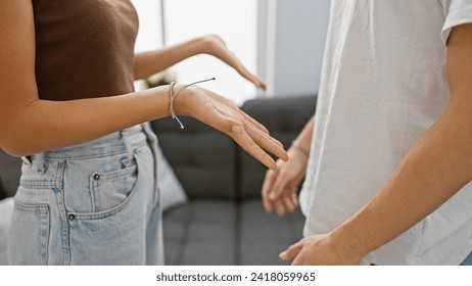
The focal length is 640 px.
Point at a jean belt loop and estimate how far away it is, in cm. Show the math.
Location: (127, 146)
Endpoints: (125, 129), (130, 162)
Size in pixels = sqrt((130 - 125)**2 + (162 - 129)**2) = 33 px
Physical size ~ 5.5 cm
Distance = focal length * physical size / size in pixels = 640 * 5.5 / 33 = 106.7 cm
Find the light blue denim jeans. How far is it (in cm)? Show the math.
Location: (90, 203)
Endpoints: (8, 242), (155, 175)
Size in pixels = sqrt((155 - 8)**2 + (242 - 175)**2) = 162 px
Physical size ~ 25.4 cm
Distance = focal length * physical size / size in pixels = 640 * 25.4 / 162 = 100.3 cm
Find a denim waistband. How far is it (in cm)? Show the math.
Location: (98, 146)
Endpoints: (25, 161), (146, 136)
Size in pixels = sqrt((146 - 25)**2 + (161 - 136)**2) = 124 px
Physical size ~ 19.7 cm
Distance = focal length * physical size / size in pixels = 640 * 19.7 / 124 = 101.7 cm
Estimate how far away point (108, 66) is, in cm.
95.6
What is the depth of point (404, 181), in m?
0.85
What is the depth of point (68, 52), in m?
0.93
